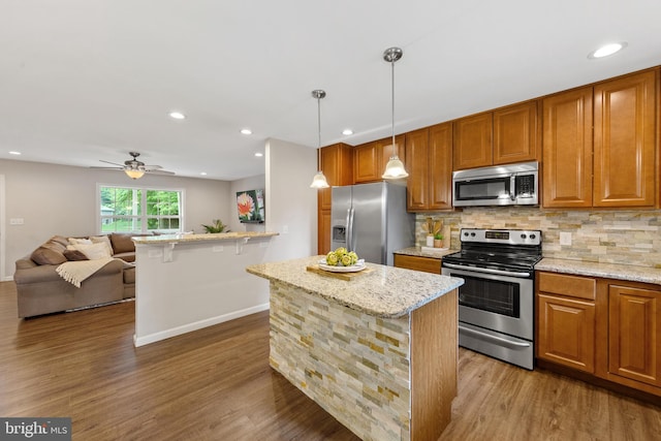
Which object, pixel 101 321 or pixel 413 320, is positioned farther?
pixel 101 321

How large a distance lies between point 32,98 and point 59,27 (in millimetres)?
1479

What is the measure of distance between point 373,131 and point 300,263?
2.03 metres

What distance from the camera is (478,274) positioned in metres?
2.47

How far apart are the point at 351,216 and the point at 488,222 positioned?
154 centimetres

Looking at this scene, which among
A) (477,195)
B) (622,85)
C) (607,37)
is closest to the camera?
(607,37)

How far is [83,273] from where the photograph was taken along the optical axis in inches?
142

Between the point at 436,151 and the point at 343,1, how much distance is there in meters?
2.15

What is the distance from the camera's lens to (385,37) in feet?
5.27

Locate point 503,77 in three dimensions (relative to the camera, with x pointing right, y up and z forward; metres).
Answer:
(1.35, 1.11, 2.08)

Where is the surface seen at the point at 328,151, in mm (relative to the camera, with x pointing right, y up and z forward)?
(-23, 1032, 3986)

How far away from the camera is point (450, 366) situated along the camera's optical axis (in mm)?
1710

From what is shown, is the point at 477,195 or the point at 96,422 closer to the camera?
the point at 96,422

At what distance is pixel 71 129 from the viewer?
328 centimetres

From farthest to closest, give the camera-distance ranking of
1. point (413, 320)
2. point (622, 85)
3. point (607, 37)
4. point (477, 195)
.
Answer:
point (477, 195), point (622, 85), point (607, 37), point (413, 320)

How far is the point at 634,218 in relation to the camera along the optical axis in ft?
7.36

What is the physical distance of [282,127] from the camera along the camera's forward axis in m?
3.19

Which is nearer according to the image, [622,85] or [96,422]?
[96,422]

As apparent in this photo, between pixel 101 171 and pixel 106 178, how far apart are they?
158 millimetres

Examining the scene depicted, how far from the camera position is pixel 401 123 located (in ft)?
10.0

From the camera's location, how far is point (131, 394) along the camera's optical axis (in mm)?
1958

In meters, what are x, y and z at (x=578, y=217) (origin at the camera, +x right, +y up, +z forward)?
(2.30, 0.03, 2.48)

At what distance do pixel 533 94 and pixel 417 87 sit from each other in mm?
1086
